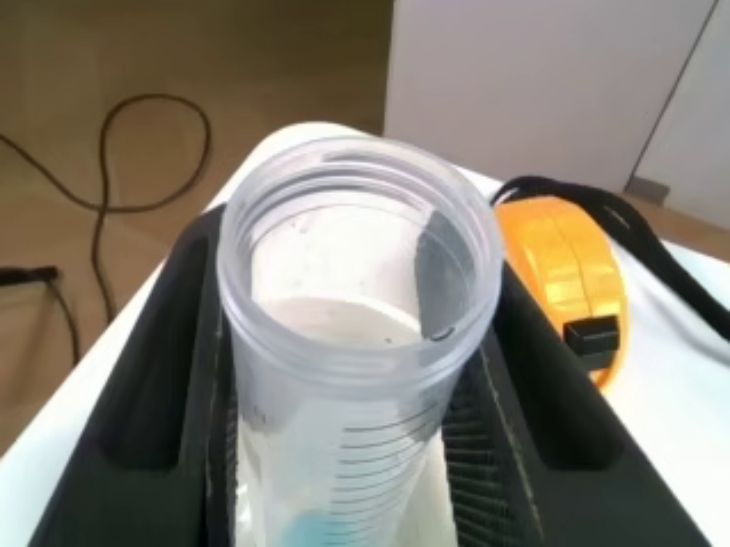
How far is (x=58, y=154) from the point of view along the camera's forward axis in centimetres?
131.6

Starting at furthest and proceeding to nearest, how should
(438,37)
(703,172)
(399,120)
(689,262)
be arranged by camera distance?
(703,172) → (399,120) → (438,37) → (689,262)

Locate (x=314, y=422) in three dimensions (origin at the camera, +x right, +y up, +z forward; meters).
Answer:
(-0.007, -0.020, 0.098)

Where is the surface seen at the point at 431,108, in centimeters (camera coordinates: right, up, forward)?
(8.6, 22.4, 102.7)

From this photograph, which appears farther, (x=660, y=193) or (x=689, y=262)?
(x=660, y=193)

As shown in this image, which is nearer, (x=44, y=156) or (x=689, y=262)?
(x=689, y=262)

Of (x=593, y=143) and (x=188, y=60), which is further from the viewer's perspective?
(x=188, y=60)

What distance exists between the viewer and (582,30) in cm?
95.2

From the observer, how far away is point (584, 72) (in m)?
1.00

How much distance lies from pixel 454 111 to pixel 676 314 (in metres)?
0.80

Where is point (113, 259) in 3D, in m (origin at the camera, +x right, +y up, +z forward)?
(-0.418, 0.023, 1.183)

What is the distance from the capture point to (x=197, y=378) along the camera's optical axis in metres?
0.09

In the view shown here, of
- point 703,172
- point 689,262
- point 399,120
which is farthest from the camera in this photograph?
point 703,172

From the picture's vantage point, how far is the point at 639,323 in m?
0.27

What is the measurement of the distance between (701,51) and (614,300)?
904mm

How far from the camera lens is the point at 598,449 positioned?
8.6 cm

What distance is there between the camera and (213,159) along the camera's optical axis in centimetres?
131.7

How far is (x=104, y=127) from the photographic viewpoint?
1.36m

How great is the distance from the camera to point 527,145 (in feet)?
3.63

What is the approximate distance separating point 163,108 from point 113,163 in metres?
0.16

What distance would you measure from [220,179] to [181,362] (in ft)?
4.05

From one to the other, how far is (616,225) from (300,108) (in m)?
1.17

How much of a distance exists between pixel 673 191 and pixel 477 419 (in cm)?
118.1
